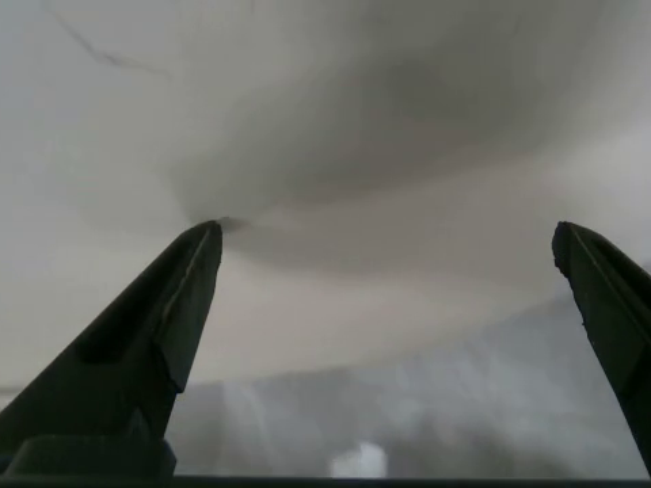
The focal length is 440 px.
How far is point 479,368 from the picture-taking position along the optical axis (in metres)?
0.647

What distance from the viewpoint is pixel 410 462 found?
0.690 m

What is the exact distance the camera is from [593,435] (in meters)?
0.542

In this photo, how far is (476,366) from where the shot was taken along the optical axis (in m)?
0.650

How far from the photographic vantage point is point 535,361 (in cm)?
60.1

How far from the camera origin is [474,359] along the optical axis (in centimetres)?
64.9

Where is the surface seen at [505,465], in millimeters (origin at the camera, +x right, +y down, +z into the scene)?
(251, 310, 602)

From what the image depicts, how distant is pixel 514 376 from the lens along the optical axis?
2.014ft

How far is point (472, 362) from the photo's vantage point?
0.650 meters

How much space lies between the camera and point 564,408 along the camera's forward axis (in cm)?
56.8
